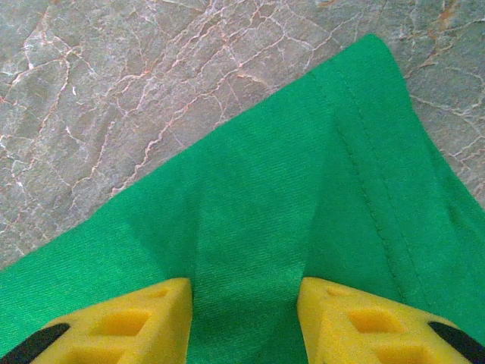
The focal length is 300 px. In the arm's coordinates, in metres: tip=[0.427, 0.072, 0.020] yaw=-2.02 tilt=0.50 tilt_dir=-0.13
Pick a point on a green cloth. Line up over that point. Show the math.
Green cloth: at (303, 167)
Spot straight below the gripper: (246, 291)
Offset right in the image: about 0.018 m
Offset up in the image: about 0.039 m
Image right, in the arm's axes = (cos(yaw), sin(yaw)) = (cos(-2.02), sin(-2.02)) = (-0.434, -0.901)
Image up, in the arm's axes = (-sin(yaw), cos(yaw)) = (0.901, -0.434)
Move = offset right * image right + offset up * image up = 0.018 * (-0.434, -0.901) + 0.039 * (0.901, -0.434) = (0.027, -0.033) m
Target = tip + move = (0.427, 0.072) + (0.027, -0.033) = (0.454, 0.039) m
Distance to move = sqrt(0.027^2 + (-0.033)^2) = 0.043 m
Lined up before the move (within 0.02 m)? 0.043 >= 0.02, so no
